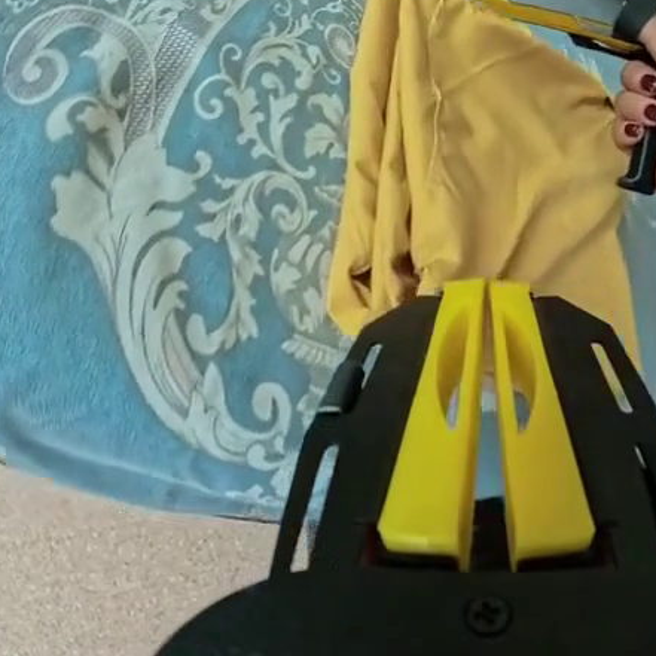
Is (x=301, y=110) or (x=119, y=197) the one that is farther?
(x=301, y=110)

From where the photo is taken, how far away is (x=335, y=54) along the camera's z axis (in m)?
0.350

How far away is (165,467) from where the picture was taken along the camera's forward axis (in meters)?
0.264

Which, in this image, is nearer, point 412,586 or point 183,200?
point 412,586

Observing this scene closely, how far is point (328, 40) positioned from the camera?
0.348 meters

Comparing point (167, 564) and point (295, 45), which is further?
point (167, 564)

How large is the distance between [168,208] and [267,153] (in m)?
0.087

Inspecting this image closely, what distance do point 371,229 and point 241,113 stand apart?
13.3 centimetres

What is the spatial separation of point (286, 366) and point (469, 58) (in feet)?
1.404

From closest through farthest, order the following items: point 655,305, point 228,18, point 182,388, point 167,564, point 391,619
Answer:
point 391,619
point 182,388
point 228,18
point 655,305
point 167,564

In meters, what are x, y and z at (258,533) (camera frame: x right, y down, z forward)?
(-0.204, 0.504, 1.011)

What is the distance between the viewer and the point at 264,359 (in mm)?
274

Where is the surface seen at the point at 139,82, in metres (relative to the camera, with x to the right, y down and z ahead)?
(-0.145, -0.159, 0.257)

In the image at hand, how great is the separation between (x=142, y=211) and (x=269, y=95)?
141mm

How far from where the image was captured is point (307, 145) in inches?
12.68

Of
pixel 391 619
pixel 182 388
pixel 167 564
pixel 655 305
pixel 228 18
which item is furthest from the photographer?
pixel 167 564

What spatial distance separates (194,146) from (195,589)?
1007 millimetres

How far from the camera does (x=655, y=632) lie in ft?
0.115

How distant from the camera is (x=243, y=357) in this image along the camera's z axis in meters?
0.266

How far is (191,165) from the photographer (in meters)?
0.272

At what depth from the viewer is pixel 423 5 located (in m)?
0.389

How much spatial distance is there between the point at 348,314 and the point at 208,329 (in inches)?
3.91

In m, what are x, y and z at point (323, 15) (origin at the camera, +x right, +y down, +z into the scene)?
(-0.029, -0.299, 0.349)
